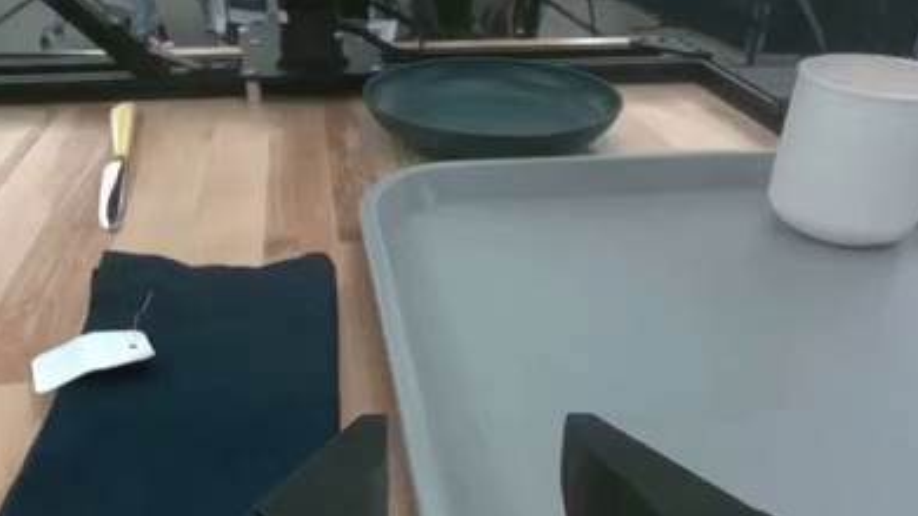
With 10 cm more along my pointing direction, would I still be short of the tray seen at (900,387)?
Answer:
Yes
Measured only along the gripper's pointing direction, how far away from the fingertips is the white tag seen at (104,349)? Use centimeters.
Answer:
Roughly 20.7 cm ahead of the tips.
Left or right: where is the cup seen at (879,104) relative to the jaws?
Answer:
That's right.
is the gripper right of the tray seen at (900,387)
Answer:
No
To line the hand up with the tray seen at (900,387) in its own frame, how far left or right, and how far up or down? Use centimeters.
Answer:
The sideways and vertical offset from the gripper's axis to the tray seen at (900,387) is 20.7 cm to the right and 9.4 cm down.
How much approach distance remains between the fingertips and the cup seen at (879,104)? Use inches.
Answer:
Around 12.0 in to go.
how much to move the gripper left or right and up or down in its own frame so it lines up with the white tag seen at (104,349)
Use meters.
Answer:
The in-plane displacement from the gripper axis to the white tag seen at (104,349) amounts to 0.141 m to the left and 0.076 m down.
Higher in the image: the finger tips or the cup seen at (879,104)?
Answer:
In the image, the cup seen at (879,104) appears higher than the finger tips.
